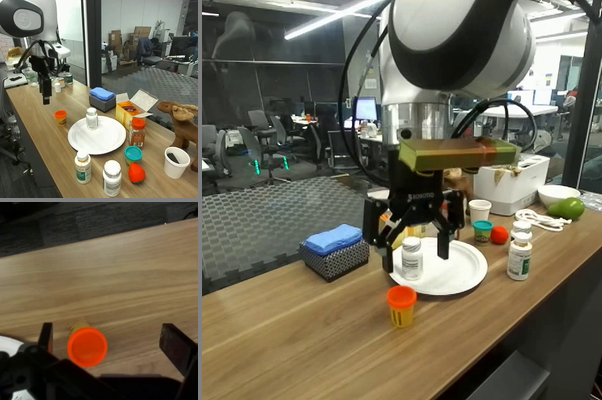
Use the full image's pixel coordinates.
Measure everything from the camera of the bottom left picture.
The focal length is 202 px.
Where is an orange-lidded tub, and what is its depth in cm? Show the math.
Location: (87, 347)
Endpoints: (68, 341), (107, 350)
Size in pixels = sqrt((107 - 68)^2 + (350 - 341)^2) = 40 px
Actual size ≈ 5.1 cm
Distance from the camera = focal length * actual size / size in pixels = 202 * 5.1 / 40 = 25.8 cm
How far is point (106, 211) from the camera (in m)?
1.341
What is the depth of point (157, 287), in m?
0.306
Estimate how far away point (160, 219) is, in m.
1.385
